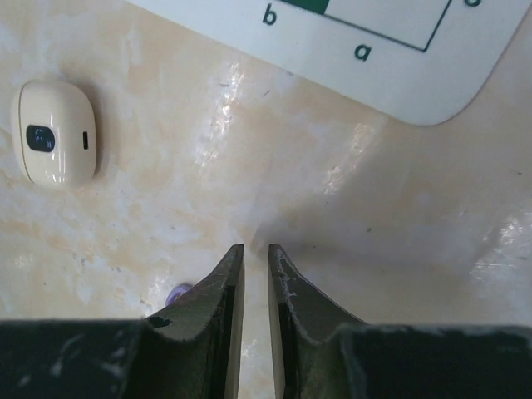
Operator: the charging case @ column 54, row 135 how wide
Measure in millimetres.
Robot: Approximately 41 mm.
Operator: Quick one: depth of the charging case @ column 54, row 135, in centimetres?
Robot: I'd say 16.5 cm.
